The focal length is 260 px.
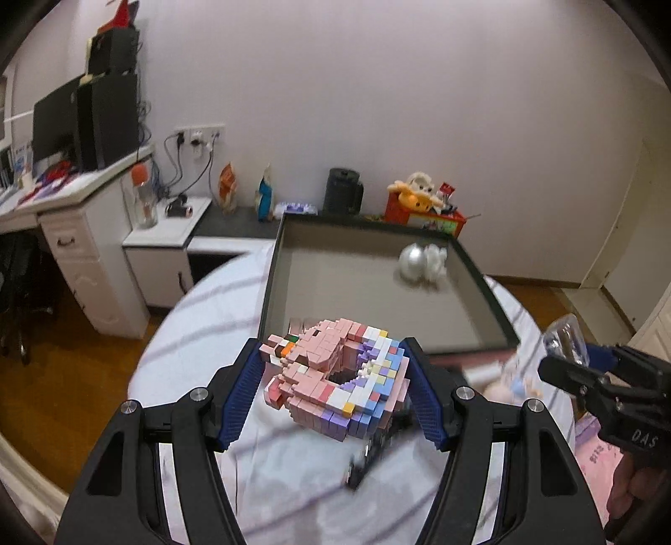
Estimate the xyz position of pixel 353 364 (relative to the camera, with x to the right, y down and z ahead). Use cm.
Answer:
(1.0, 3.7, 10.4)

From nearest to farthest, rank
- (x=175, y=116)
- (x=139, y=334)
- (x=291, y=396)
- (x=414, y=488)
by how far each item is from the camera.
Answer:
(x=291, y=396), (x=414, y=488), (x=175, y=116), (x=139, y=334)

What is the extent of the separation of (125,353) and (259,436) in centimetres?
112.2

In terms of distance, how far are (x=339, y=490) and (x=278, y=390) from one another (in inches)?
5.73

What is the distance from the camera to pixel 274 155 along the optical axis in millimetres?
1017

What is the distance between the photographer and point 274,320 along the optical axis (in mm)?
275

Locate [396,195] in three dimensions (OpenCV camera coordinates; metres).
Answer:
(0.297, -0.350, 1.061)

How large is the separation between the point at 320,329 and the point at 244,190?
3.735 feet

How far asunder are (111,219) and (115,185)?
126mm

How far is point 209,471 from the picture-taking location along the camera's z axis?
4.2cm

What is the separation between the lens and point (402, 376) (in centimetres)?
9.0

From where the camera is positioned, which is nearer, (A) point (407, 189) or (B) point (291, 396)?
(B) point (291, 396)

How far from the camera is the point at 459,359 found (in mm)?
221

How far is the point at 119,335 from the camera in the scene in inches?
35.34

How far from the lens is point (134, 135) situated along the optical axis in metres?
0.739

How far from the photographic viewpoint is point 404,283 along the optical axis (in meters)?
0.365

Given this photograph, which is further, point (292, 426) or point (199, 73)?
point (199, 73)
